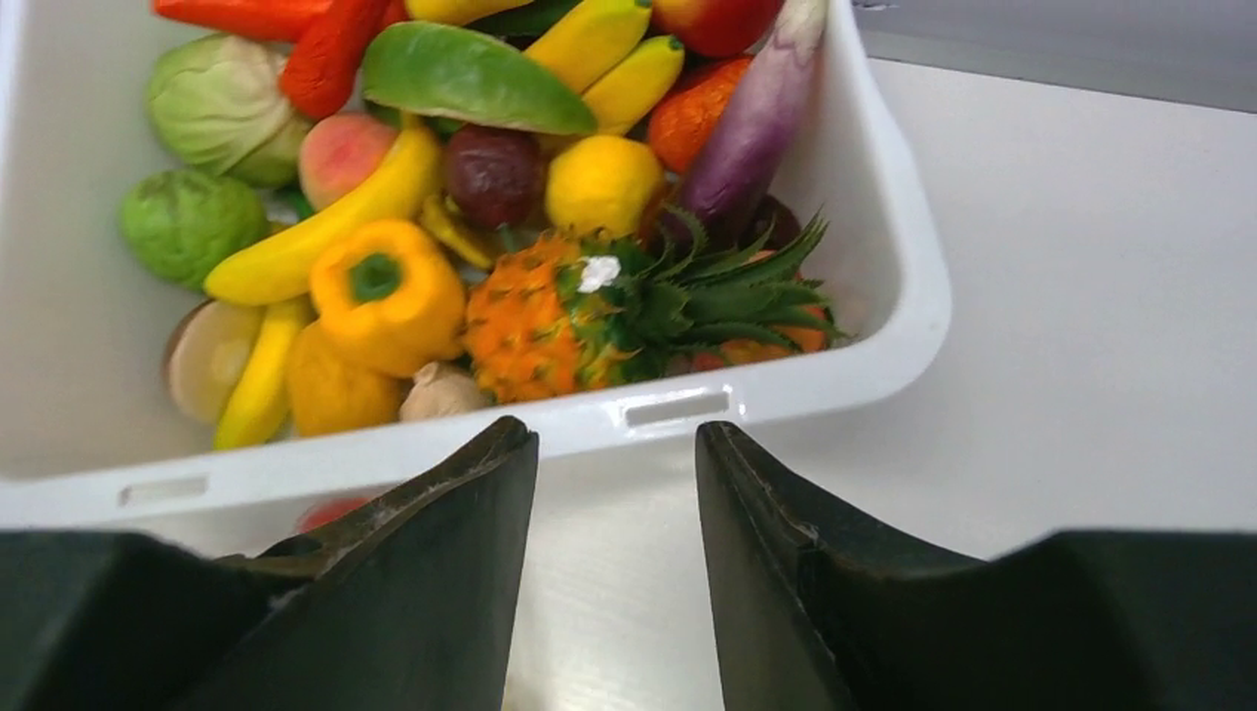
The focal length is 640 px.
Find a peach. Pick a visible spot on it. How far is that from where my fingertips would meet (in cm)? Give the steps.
Where the fingertips would meet: at (612, 431), depth ~ 14.9 cm
Peach: at (347, 144), depth ~ 37.4 cm
Forward = object depth - fingertip depth = 37.4 - 14.9 = 22.5 cm
Right of the fingertips ~ -16.0 cm
Down from the fingertips ~ -14.1 cm
Total distance = sqrt(forward**2 + right**2 + down**2) = sqrt(22.5**2 + (-16.0)**2 + (-14.1)**2) = 31.0 cm
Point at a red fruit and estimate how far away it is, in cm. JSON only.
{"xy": [718, 28], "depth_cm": 31.9}
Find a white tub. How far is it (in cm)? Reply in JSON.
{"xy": [111, 451], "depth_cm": 33.0}
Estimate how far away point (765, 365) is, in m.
0.239
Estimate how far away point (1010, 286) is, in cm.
37.9
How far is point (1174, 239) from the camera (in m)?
0.374
